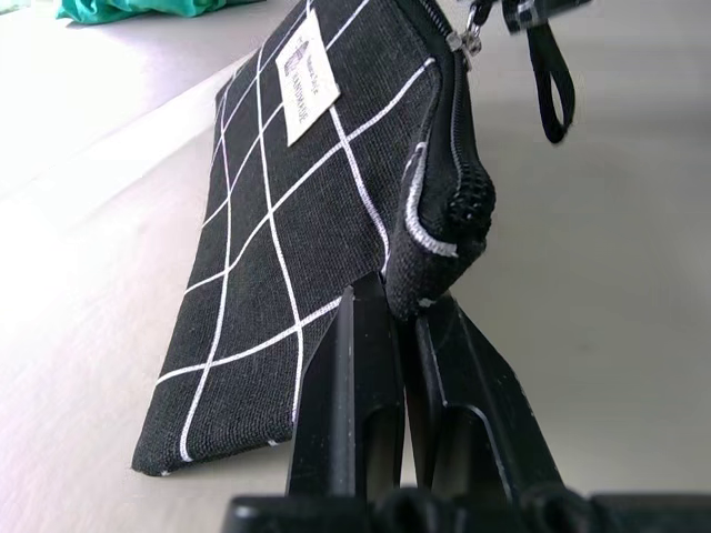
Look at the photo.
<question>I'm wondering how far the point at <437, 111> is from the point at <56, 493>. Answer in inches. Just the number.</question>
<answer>5.5</answer>
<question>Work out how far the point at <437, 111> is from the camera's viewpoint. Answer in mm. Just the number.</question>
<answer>92</answer>
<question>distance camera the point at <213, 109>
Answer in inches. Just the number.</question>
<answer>11.4</answer>
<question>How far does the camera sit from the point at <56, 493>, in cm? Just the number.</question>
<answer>12.0</answer>
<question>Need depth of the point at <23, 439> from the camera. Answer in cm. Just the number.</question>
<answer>13.1</answer>
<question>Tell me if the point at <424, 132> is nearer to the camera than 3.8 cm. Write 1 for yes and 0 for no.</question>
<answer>0</answer>
